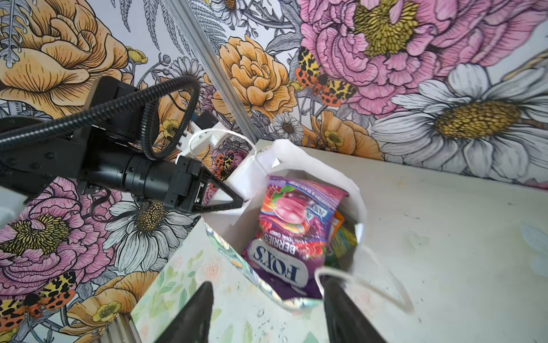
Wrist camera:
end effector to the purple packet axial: 13.7 cm
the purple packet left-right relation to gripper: right
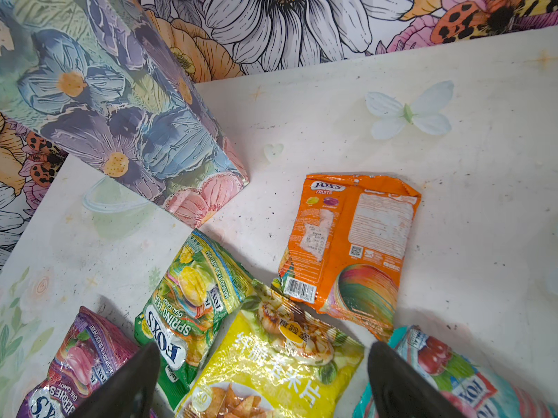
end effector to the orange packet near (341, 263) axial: 13.1 cm
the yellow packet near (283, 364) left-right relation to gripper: right
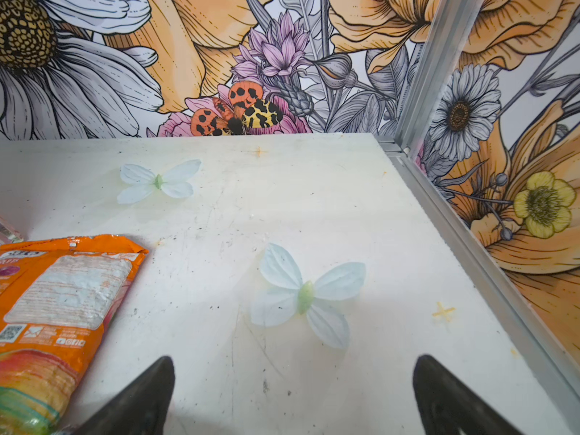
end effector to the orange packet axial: 6.9 cm
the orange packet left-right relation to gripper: left
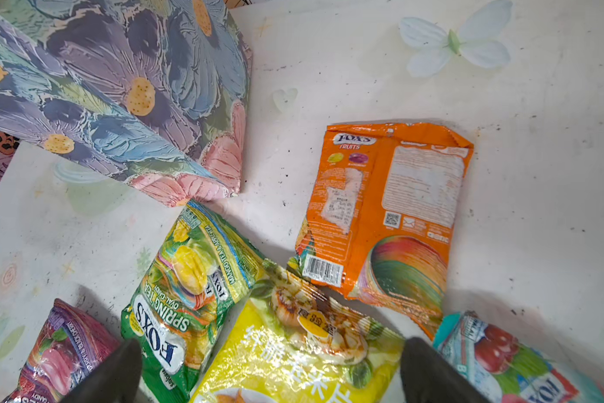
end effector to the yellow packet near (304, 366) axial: 7.9 cm
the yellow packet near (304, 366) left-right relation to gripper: right
